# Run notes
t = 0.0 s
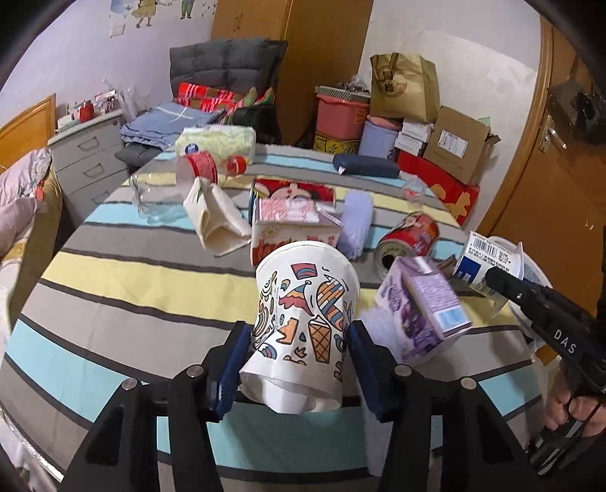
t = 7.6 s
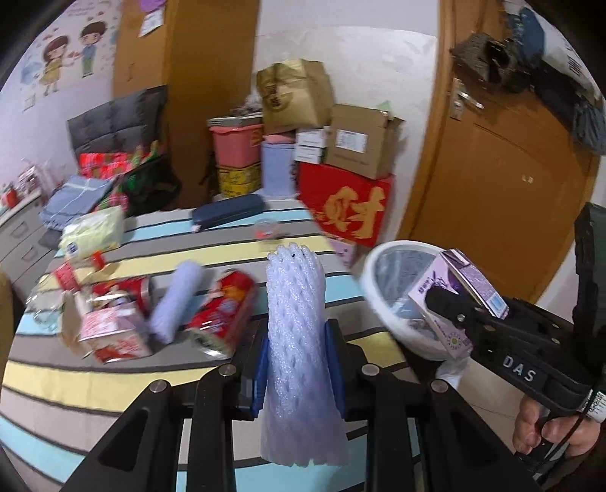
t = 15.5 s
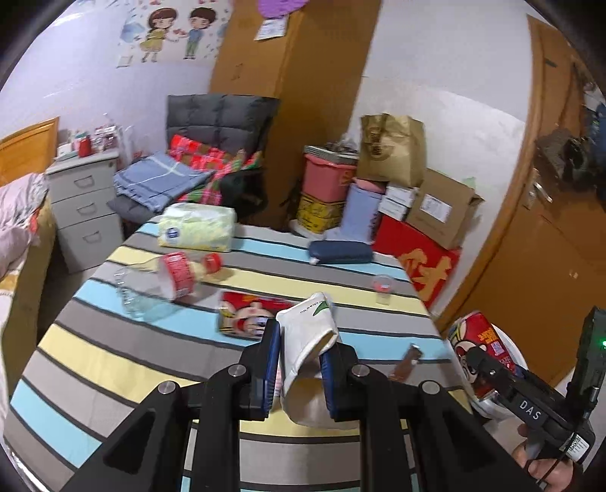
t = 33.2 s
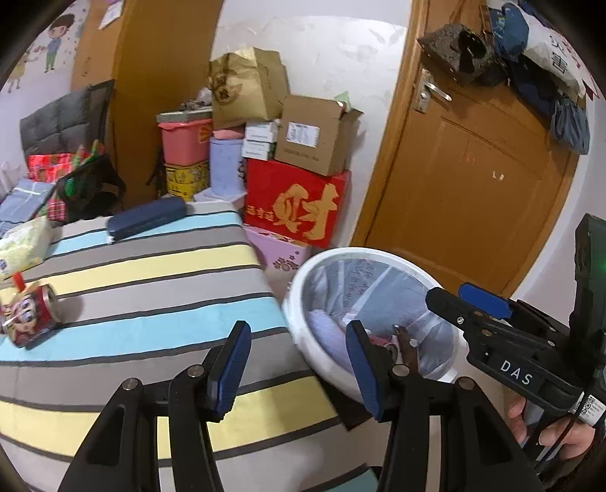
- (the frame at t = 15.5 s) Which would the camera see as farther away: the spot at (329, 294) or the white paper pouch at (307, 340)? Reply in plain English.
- The spot at (329, 294) lies farther out.
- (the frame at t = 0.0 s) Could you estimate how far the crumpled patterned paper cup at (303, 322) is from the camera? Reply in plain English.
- 94 mm or so.
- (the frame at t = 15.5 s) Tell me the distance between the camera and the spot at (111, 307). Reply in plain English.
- 231 mm.
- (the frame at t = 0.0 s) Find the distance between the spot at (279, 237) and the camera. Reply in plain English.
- Depth: 181 mm.
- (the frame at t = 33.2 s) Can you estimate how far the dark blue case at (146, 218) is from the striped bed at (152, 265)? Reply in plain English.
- 101 mm or so.
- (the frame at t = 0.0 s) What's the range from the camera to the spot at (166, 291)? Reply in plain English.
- Depth: 166 mm.
